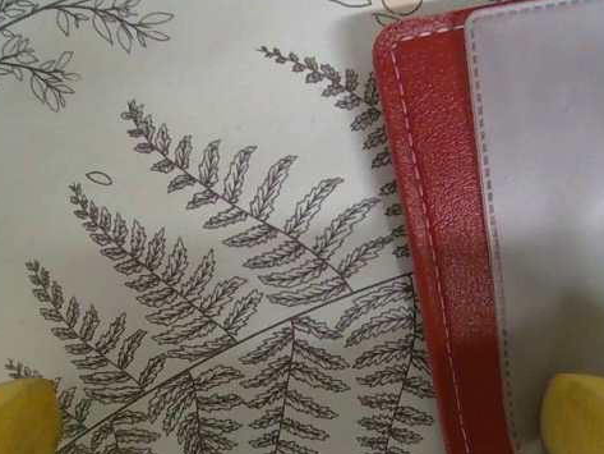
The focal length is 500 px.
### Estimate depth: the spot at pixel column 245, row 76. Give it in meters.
I'd say 0.095 m.

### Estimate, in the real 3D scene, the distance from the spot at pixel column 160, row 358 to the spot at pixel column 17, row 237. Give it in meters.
Best guess: 0.038 m.

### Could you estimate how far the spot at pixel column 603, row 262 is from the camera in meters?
The spot at pixel column 603, row 262 sits about 0.091 m away.

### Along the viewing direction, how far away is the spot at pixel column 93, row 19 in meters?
It's 0.096 m away.

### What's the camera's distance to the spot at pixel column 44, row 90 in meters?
Roughly 0.097 m from the viewpoint.

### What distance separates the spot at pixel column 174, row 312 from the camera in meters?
Depth: 0.099 m.

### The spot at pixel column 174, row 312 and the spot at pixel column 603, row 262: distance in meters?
Roughly 0.082 m.

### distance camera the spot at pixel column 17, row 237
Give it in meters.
About 0.099 m.

